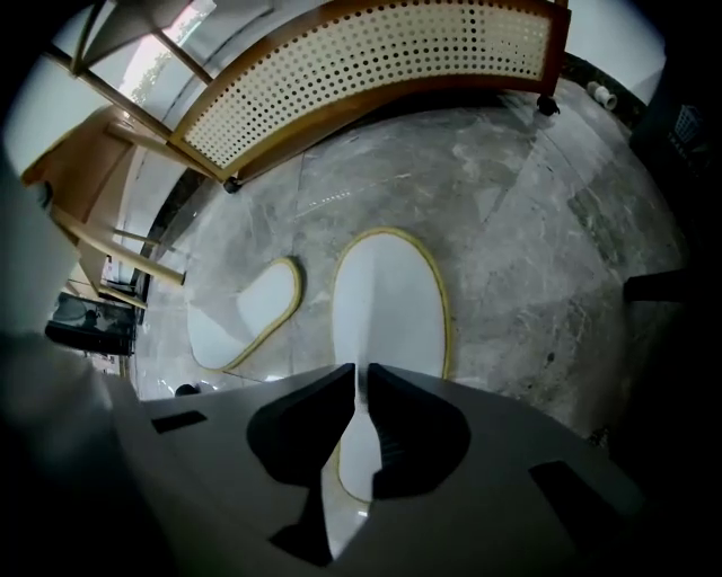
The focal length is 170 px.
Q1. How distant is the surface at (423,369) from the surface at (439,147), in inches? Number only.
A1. 10.2

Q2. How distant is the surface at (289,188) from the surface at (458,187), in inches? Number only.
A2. 9.6

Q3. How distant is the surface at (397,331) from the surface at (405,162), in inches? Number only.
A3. 7.8

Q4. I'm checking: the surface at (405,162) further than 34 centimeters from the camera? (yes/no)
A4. no

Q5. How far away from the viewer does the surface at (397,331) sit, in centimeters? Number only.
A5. 14.7

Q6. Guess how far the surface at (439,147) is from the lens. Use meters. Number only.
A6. 0.172

